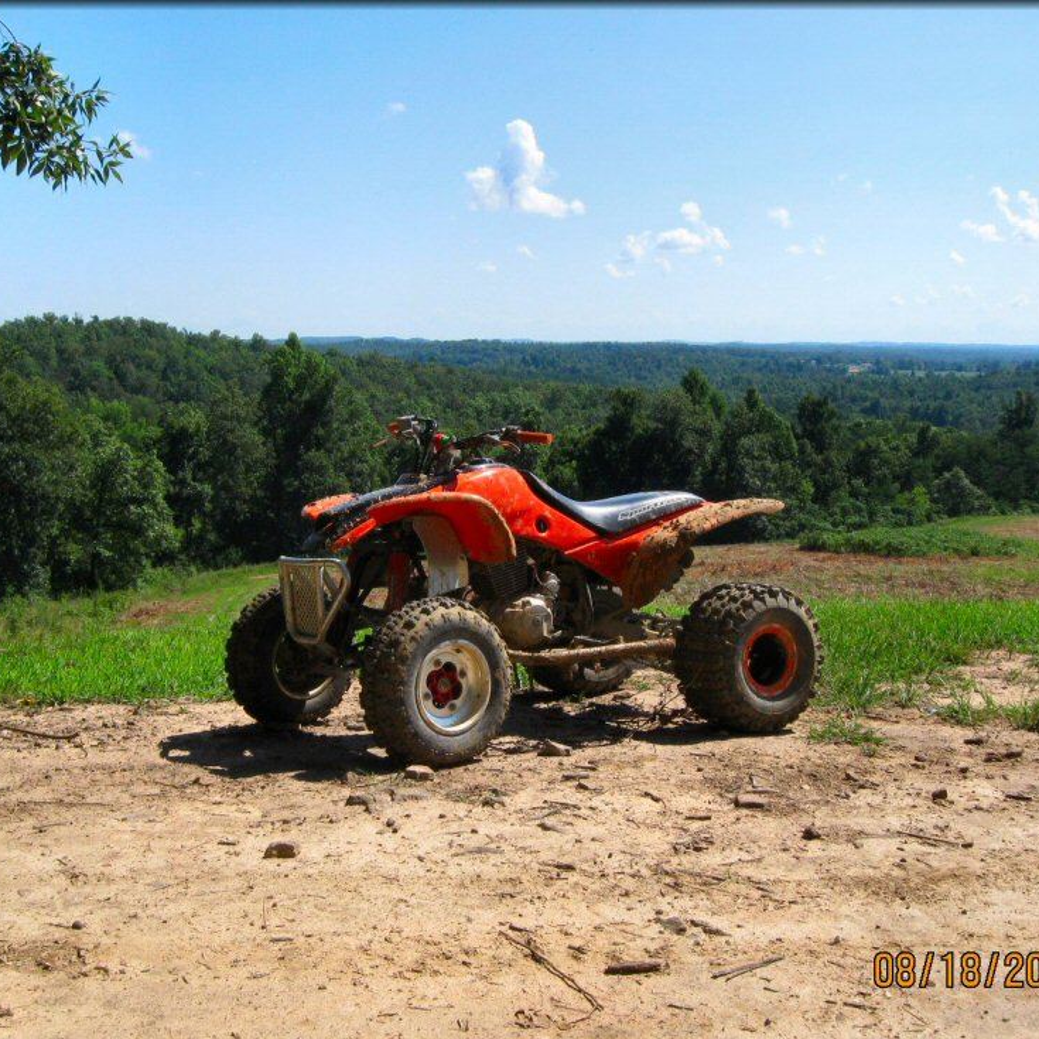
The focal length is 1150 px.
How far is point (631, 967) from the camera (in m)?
3.64
